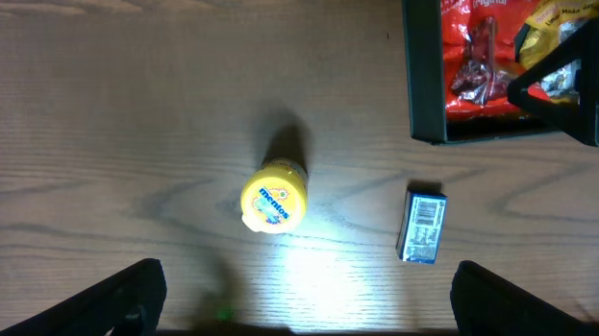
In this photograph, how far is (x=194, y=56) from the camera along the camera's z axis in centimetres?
33.0

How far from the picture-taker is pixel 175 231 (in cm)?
36.6

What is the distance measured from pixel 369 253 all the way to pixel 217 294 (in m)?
0.188

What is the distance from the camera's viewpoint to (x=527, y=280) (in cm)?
35.9

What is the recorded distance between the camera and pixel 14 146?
0.355 meters

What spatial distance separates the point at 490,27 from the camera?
273mm

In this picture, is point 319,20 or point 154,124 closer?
point 319,20

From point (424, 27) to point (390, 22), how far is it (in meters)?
0.051

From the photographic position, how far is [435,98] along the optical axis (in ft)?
0.891

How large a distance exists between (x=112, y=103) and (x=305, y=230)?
0.255m

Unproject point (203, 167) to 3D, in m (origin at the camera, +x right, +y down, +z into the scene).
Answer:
(-0.107, -0.001, 0.351)

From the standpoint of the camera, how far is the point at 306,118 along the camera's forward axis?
0.337 metres

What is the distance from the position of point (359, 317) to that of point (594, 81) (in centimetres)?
32.6

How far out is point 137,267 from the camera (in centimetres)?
8.7

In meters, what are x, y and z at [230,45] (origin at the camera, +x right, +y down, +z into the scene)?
(-0.072, -0.128, 0.327)

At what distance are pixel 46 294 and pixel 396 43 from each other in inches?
19.86

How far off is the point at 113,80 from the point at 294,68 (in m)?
0.196

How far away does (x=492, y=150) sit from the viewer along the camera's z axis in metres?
0.335

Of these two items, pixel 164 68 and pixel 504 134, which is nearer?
pixel 504 134

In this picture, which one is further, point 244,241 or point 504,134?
point 244,241

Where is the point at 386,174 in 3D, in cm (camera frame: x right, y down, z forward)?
(9.6, 0.7, 34.4)
